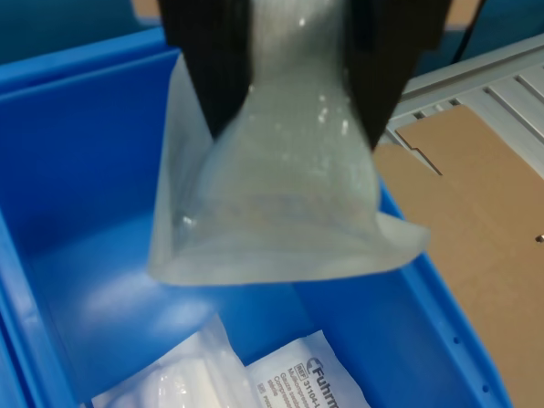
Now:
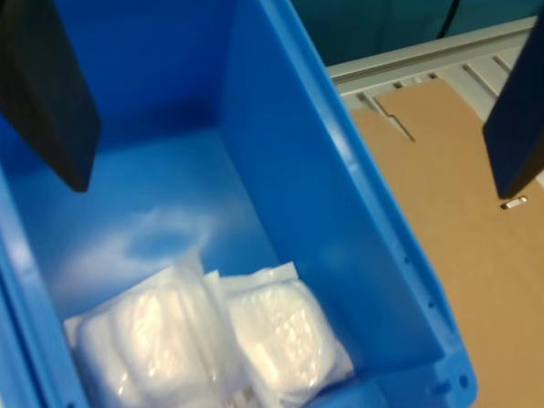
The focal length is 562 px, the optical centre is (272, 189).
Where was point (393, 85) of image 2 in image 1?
[415, 115]
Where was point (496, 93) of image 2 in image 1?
[521, 116]
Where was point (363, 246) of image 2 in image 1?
[407, 322]
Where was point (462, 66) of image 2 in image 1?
[483, 89]
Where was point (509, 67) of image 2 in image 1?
[533, 86]
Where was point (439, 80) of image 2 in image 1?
[461, 107]
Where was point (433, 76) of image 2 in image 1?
[454, 102]
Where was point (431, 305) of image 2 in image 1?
[485, 388]
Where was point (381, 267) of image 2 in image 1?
[428, 346]
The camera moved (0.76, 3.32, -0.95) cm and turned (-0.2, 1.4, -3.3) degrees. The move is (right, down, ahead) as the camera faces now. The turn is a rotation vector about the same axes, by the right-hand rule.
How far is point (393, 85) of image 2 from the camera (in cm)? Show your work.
Match in image 1: (415, 115)
Lens distortion: small
With the camera's turn undone = (415, 115) rotated by (0.2, -1.4, 3.3) degrees = (405, 121)
Parallax in y = 121 - 85 = 36 px
Pixels from centre = 121 - 189 = -68 px
Depth = (focal length × move down - pixels from centre × move ahead) / parallax = (562 × 3.32 - (-68) × (-0.95)) / 36 = (1865.84 - 64.6) / 36 = 1801.24 / 36 = 50.0 cm
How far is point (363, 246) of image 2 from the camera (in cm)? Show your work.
Match in image 1: (407, 322)
Lens distortion: small
With the camera's turn undone = (407, 322) rotated by (0.2, -1.4, 3.3) degrees = (385, 326)
Parallax in y = 326 - 246 = 80 px
Pixels from centre = 326 - 189 = 137 px
Depth = (focal length × move down - pixels from centre × move ahead) / parallax = (562 × 3.32 - 137 × (-0.95)) / 80 = (1865.84 - (-130.15)) / 80 = 1995.99 / 80 = 24.9 cm
